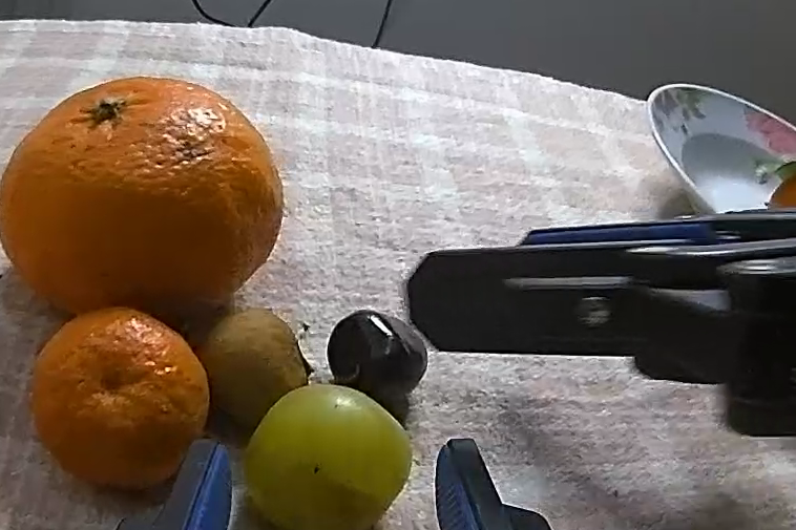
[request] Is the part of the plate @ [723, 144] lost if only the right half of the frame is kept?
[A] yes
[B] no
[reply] B
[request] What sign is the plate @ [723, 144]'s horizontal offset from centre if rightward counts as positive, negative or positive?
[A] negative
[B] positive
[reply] B
